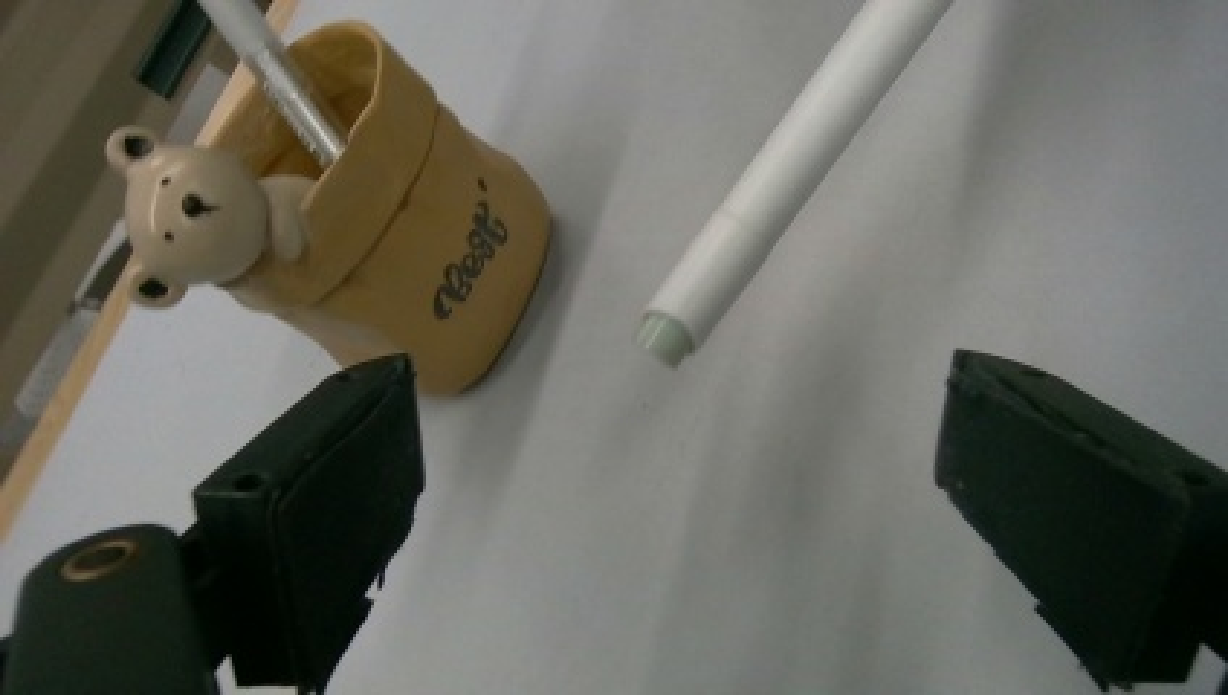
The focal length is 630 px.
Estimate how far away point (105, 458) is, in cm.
29.3
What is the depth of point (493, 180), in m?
0.18
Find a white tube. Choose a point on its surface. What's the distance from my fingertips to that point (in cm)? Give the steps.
Where the fingertips would meet: pixel (668, 389), depth ≈ 11.4 cm
White tube: pixel (881, 41), depth ≈ 10.8 cm
Ahead = object depth - fingertip depth = 10.8 - 11.4 = -0.6 cm
Right of the fingertips ≈ 3.6 cm
Down from the fingertips ≈ -6.0 cm
Total distance = √(ahead² + right² + down²) = √((-0.6)² + 3.6² + (-6.0)²) = 7.0 cm
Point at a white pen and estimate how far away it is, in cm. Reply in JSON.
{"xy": [288, 94], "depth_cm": 16.9}
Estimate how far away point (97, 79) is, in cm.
116.9
